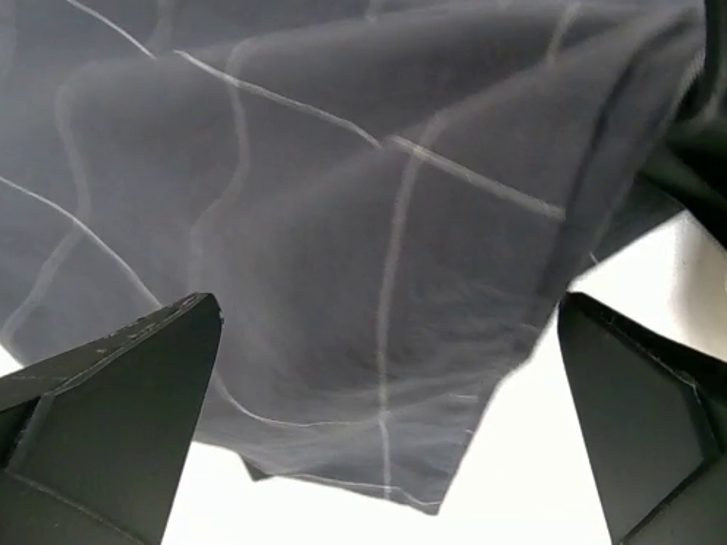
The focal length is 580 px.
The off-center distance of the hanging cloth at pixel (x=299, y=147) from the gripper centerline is 4 cm left.
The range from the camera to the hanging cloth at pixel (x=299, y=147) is 26 cm.
